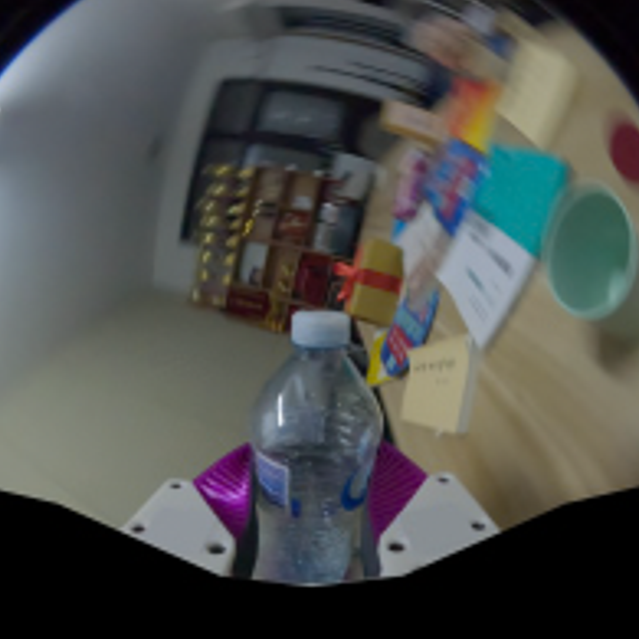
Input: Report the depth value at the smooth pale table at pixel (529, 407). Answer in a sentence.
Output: The z-distance from the camera to the smooth pale table at pixel (529, 407) is 0.7 feet.
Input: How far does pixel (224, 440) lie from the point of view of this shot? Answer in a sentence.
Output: Pixel (224, 440) appears at a camera distance of 5.5 feet.
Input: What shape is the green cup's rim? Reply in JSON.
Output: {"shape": "round"}
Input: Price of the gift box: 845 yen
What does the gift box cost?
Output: The gift box costs 845 yen.
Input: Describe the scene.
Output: A gripper with purple pads holds a clear plastic bottle in an indoor space. To the right is a light wooden table with a pale green cup, notepads and colourful packets. Behind it is a set of compartments holding various items, some with gold decorations.
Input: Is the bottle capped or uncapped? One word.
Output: Capped
